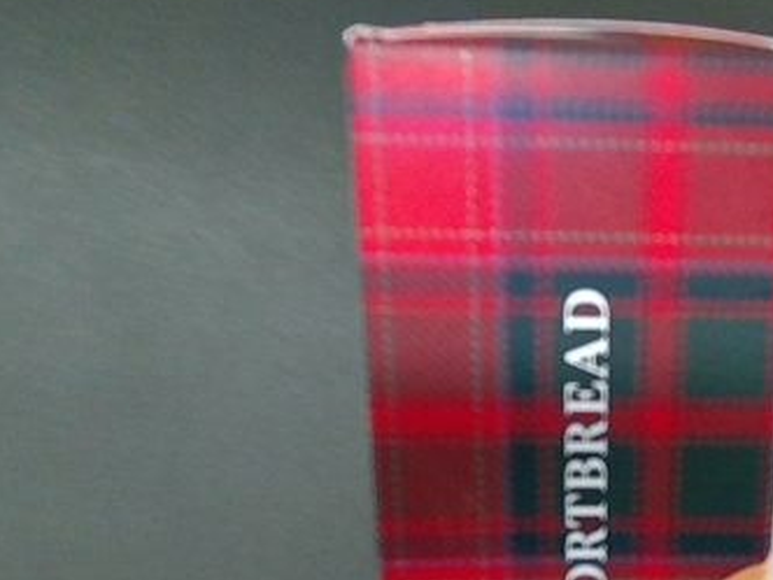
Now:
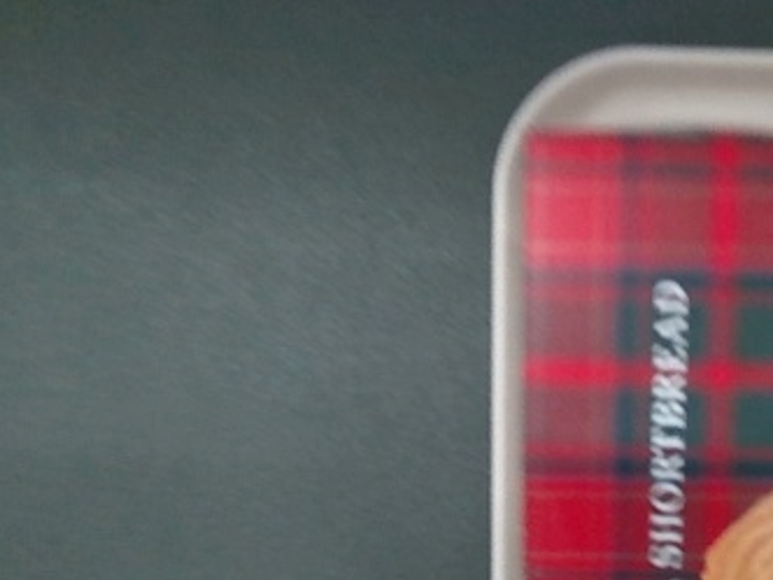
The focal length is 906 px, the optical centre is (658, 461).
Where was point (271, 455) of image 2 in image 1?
[268, 409]
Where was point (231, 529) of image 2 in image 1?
[230, 470]
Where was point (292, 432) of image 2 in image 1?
[288, 390]
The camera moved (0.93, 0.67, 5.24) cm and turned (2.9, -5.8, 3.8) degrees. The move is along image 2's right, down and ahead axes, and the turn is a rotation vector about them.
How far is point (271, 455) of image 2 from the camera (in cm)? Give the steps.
In image 1: (268, 409)
Lens distortion: small
Without the rotation = (268, 409) rotated by (-2.9, 5.8, -3.8) degrees = (372, 478)
Shift in x = 372 − 271 = 101 px
Pixels from centre = 372 − 658 = -286 px
Depth = (focal length × move right − pixels from centre × move ahead) / shift = (906 × 0.93 − (-286) × 5.24) / 101 = (842.58 − (-1498.64)) / 101 = 2341.22 / 101 = 23.2 cm
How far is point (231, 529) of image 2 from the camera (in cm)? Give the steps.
In image 1: (230, 470)
Lens distortion: small
Without the rotation = (230, 470) rotated by (-2.9, 5.8, -3.8) degrees = (339, 539)
Shift in x = 339 − 231 = 108 px
Pixels from centre = 339 − 658 = -319 px
Depth = (focal length × move right − pixels from centre × move ahead) / shift = (906 × 0.93 − (-319) × 5.24) / 108 = (842.58 − (-1671.56)) / 108 = 2514.14 / 108 = 23.3 cm
